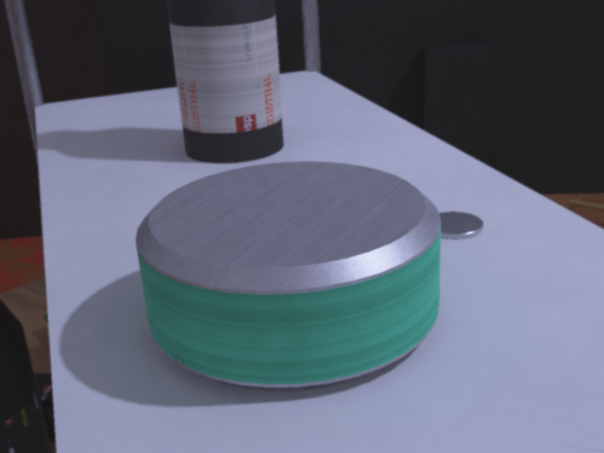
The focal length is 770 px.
The nearer to the camera, of the can at (291, 274) and the spot at (286, 168), is the can at (291, 274).
The nearer to the camera, of the coin at (460, 225) and the spot at (192, 124), is the coin at (460, 225).
The nearer to the camera, of the spot at (41, 366) and the spot at (109, 308), is the spot at (109, 308).
The nearer to the camera, of the spot at (483, 199) and the spot at (368, 108), is the spot at (483, 199).
Between the spot at (109, 308) and the coin at (460, 225), the distance is 13 cm.
Measured from the camera, the spot at (58, 429) is 18 cm away.
In the real scene, the spot at (483, 199) and the can at (291, 274) are separated by 15 cm, point to point.
